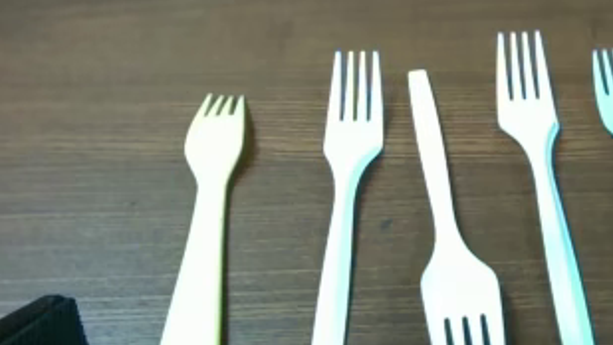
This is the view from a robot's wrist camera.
How far does the camera sit from the point at x=550, y=163, in millimeters? Tell me briefly.
Close to 269 mm.
Distance from the point at x=360, y=30 to the point at x=344, y=78, in millimeters? Tell me briefly.
Best guess: 40 mm.
How far does the point at x=554, y=141 lie from the point of view of this shot, in millimeters? Tell me briefly.
Close to 279 mm.
If I drew a straight line from the point at x=554, y=141 to the point at x=427, y=258, how long would it be, in millimeters? Answer in a sentence.
It's about 83 mm.
how far away is the point at x=366, y=40 from the camera in this shot
[millimeters] Answer in a sentence.
It's roughly 342 mm from the lens.
The point at x=360, y=30 or the point at x=532, y=167, which one's closer? Answer in a sentence.
That would be the point at x=532, y=167.
which is nearer, the point at x=344, y=78 or the point at x=427, y=258
Answer in a sentence.
The point at x=427, y=258 sits closer.
So how far is the point at x=550, y=163 from the point at x=532, y=167, in millimeters? Answer in a sentence.
My estimate is 8 mm.
